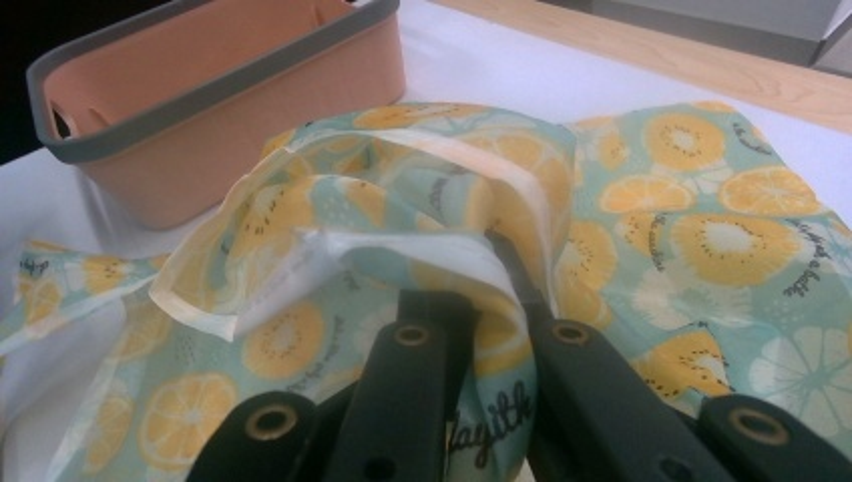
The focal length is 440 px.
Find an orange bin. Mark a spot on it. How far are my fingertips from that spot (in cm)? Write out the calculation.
Where the fingertips would meet: pixel (459, 266), depth ≈ 11.2 cm
Orange bin: pixel (286, 51), depth ≈ 29.4 cm
Ahead = object depth − fingertip depth = 29.4 − 11.2 = 18.2 cm
Right of the fingertips ≈ -10.3 cm
Down from the fingertips ≈ -13.4 cm
Straight-line distance = √(ahead² + right² + down²) = √(18.2² + (-10.3)² + (-13.4)²) = 24.8 cm
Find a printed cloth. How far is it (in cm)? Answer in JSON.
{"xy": [682, 244], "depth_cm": 21.2}
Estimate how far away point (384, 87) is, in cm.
36.5
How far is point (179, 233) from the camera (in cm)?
32.0
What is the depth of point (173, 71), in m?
0.434
